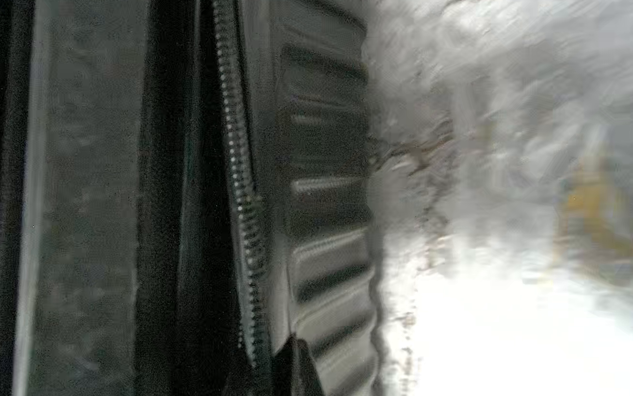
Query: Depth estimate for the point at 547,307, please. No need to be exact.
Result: Around 5 in.
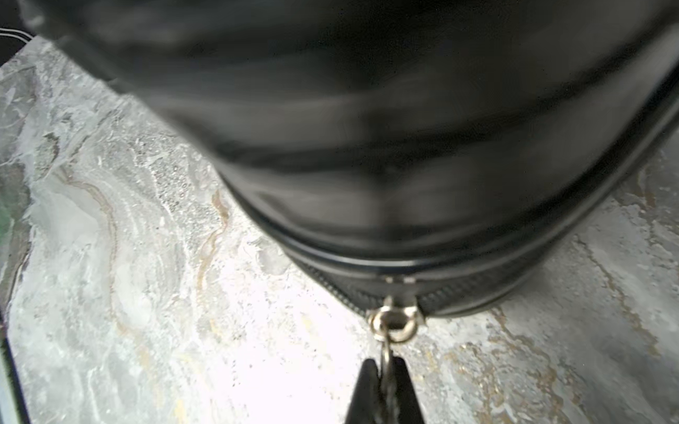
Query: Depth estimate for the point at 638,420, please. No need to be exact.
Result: Around 5 in.
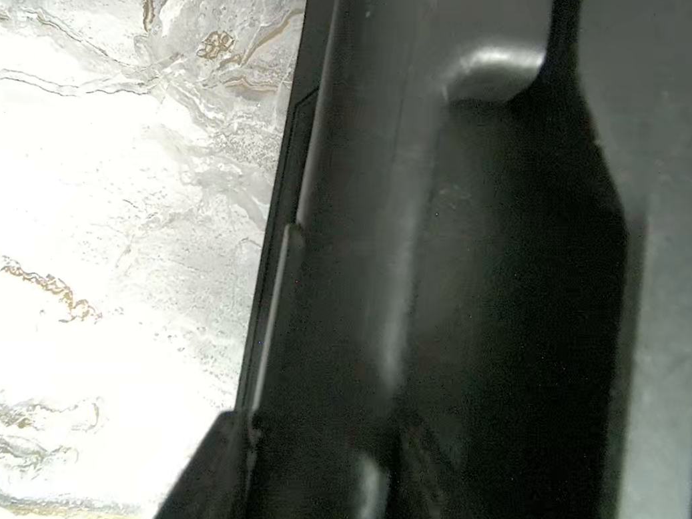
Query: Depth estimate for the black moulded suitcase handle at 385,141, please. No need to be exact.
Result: Around 3 in.
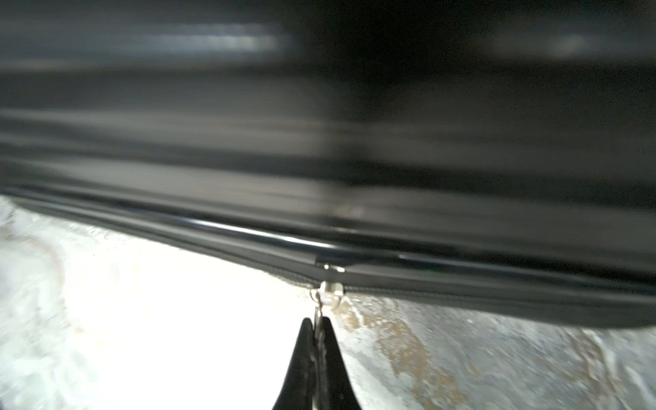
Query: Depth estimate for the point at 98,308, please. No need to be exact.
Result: Around 8 in.
